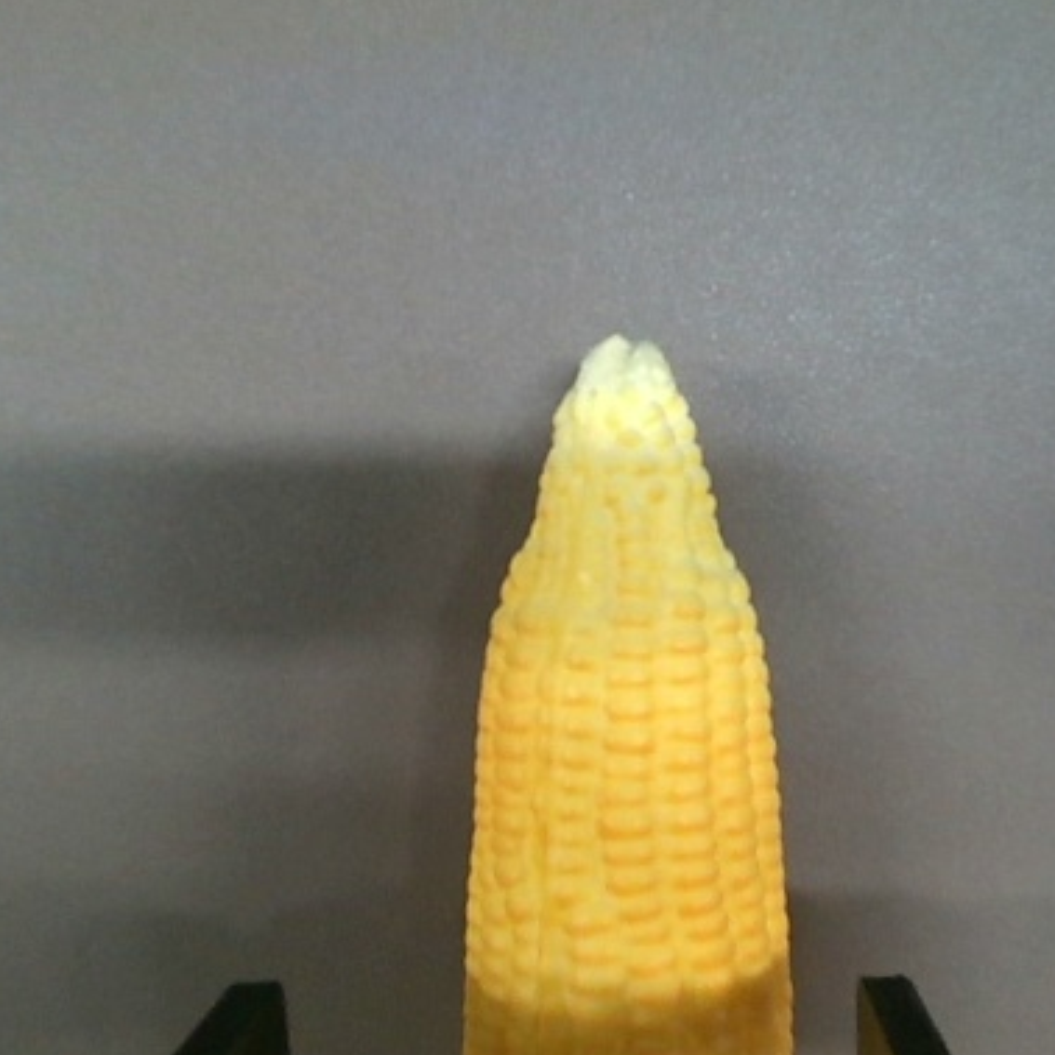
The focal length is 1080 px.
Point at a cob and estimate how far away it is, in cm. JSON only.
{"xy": [623, 835], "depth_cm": 13.0}
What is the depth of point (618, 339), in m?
0.15
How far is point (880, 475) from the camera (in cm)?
15.8
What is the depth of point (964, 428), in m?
0.16
